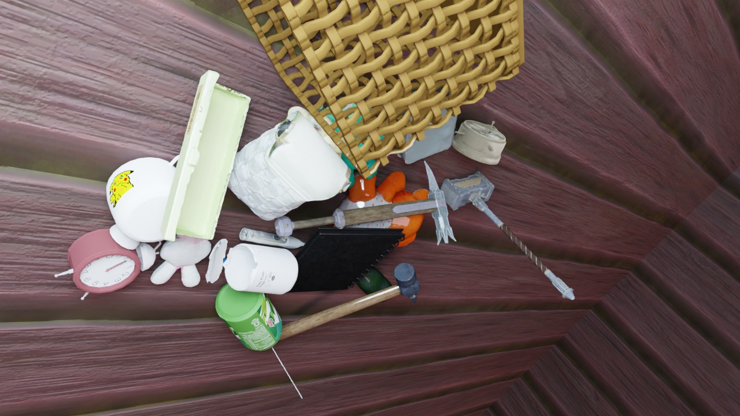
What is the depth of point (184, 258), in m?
0.76
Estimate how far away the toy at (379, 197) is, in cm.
94.2
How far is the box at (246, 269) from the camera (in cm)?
83.7
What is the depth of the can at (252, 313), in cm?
94.0
